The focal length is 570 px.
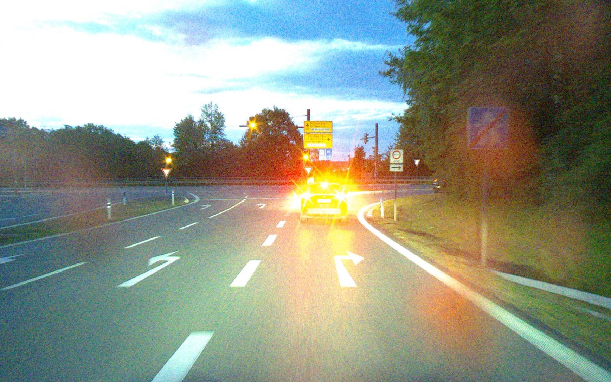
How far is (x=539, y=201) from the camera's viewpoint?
18.0m

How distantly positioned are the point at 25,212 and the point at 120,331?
30.0 meters

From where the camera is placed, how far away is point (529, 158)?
18.7m

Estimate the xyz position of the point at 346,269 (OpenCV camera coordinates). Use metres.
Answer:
(0.80, 1.44, 10.91)

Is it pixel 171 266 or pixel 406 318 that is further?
pixel 171 266

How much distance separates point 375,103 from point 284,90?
2507cm

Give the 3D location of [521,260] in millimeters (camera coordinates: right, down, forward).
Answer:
(5198, 1603, 13625)

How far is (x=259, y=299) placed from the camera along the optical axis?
26.1ft

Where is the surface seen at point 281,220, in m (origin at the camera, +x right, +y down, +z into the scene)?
(-1.04, 1.22, 24.50)

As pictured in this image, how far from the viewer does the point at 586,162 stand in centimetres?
1235

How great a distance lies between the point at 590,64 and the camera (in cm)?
1495

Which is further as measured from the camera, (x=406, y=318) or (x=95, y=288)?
(x=95, y=288)

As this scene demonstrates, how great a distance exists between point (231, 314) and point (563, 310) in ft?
14.4

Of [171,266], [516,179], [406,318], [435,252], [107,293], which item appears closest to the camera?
[406,318]

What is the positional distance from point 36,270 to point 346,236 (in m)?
9.28

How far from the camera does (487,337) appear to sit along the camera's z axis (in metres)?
6.06

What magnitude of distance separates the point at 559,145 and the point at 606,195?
118 inches

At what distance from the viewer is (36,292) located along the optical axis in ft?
29.3

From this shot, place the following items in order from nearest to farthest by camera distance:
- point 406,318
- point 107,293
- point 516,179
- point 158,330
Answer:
point 158,330
point 406,318
point 107,293
point 516,179

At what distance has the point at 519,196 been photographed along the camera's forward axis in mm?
19682

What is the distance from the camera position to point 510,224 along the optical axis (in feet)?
57.3

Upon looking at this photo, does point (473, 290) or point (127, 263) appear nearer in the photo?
point (473, 290)

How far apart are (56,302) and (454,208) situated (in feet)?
61.8
